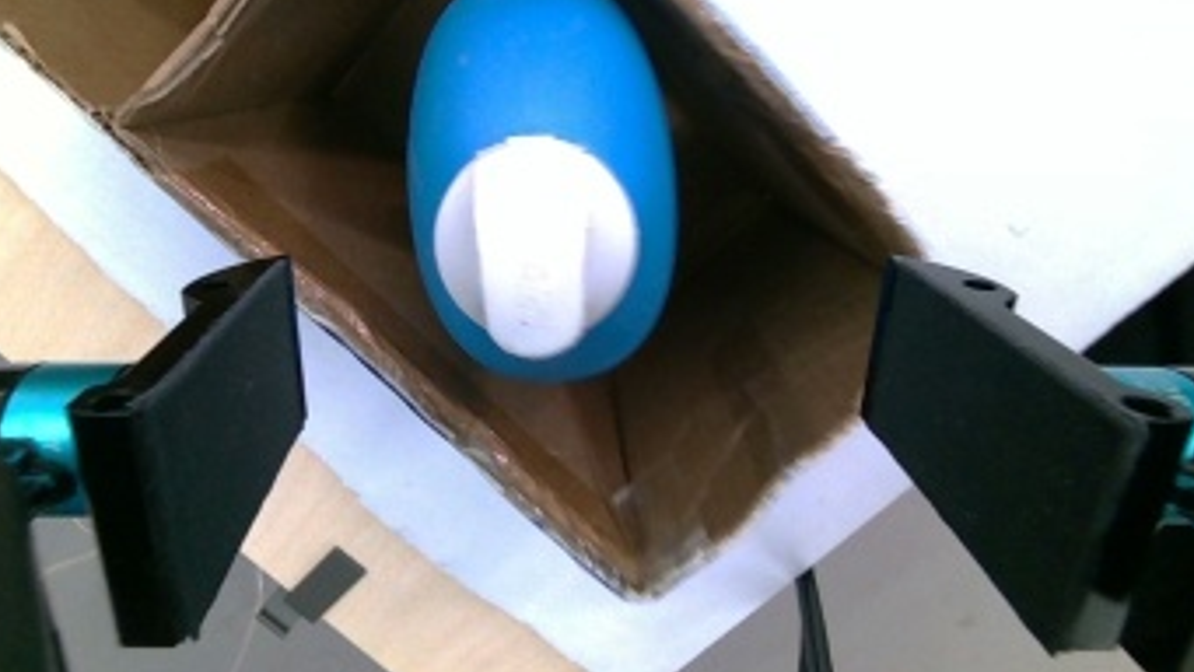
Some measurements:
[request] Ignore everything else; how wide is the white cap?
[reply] 3.4 centimeters
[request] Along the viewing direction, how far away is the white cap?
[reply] 11.7 centimeters
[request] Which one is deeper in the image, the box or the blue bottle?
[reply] The box
